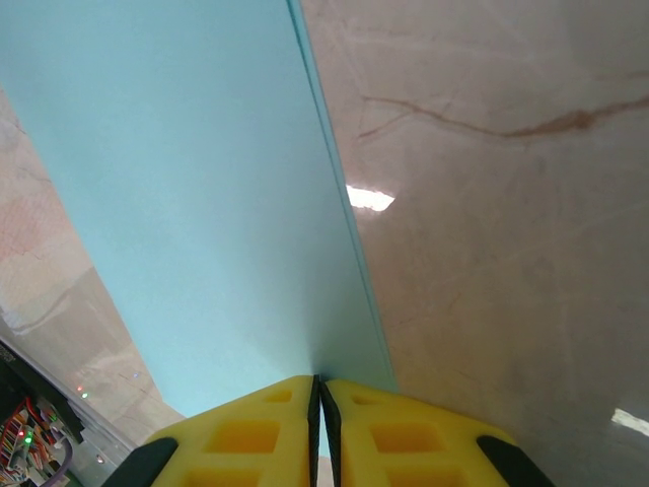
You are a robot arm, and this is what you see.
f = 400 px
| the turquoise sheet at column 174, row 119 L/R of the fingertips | Left |
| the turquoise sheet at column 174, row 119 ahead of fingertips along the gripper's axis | 0.4 in |
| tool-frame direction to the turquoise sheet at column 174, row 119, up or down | Up |
